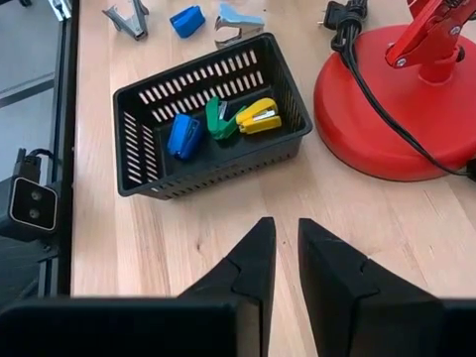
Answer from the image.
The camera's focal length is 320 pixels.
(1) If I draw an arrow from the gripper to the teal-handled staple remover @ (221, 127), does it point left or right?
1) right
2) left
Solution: 2
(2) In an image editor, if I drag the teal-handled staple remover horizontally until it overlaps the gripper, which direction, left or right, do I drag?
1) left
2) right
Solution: 2
